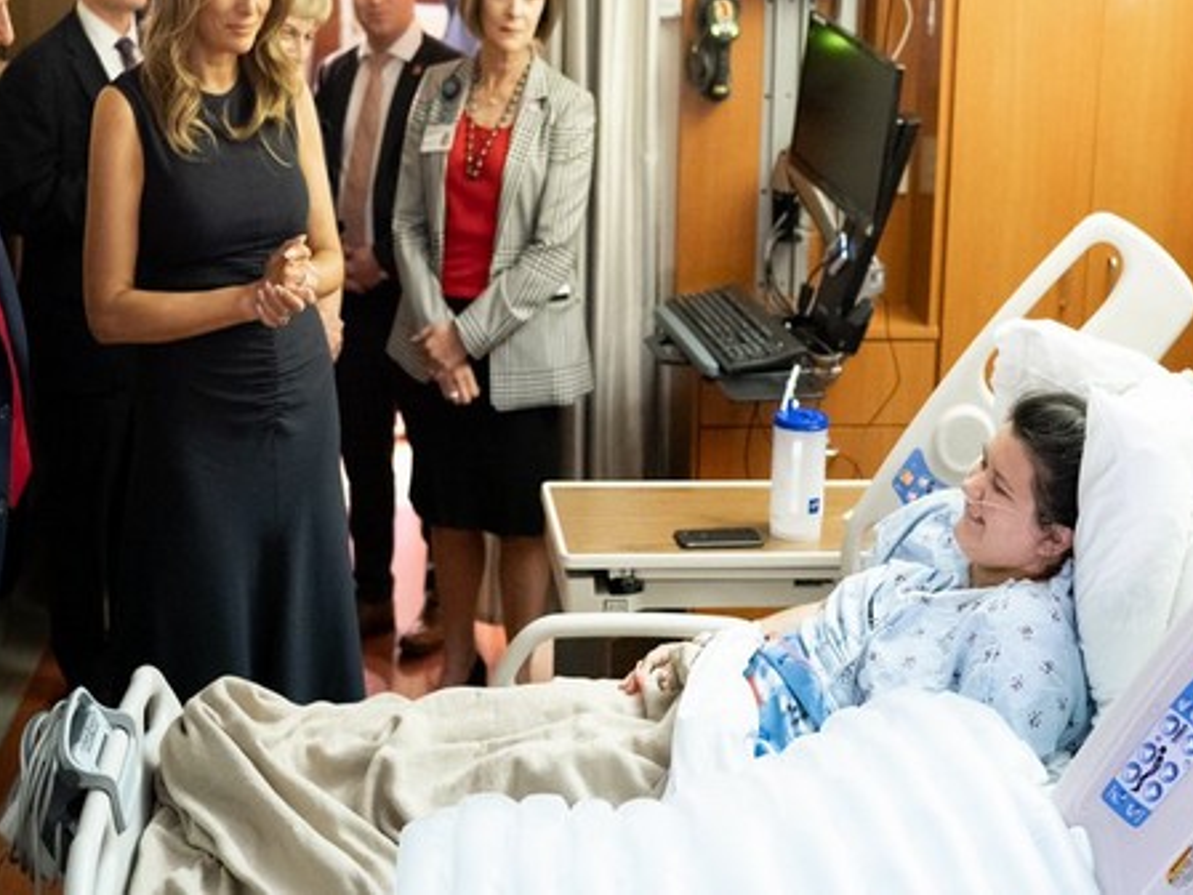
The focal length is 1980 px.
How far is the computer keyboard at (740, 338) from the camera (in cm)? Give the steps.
Opposite edges: (661, 331), (785, 316)
Actual size ~ 24.0 cm
Apparent size = sqrt((785 - 661)**2 + (331 - 316)**2) = 125 px
Depth = focal length * actual size / apparent size = 1980 * 24.0 / 125 = 380.2 cm
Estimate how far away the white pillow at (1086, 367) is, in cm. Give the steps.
Opposite edges: (992, 402), (1162, 368)
Actual size ~ 22.5 cm
Apparent size = sqrt((1162 - 992)**2 + (402 - 368)**2) = 173 px
Depth = focal length * actual size / apparent size = 1980 * 22.5 / 173 = 257.5 cm
